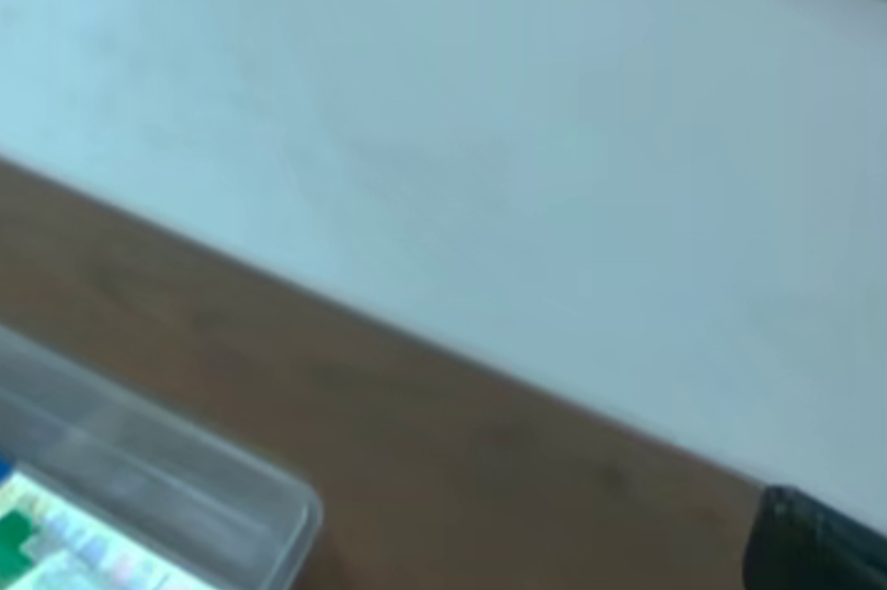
Relative to the gripper, the container at [211, 506] is on the left.
The forward offset of the container at [211, 506] from the gripper's fingertips along the gripper's axis is 228 mm.
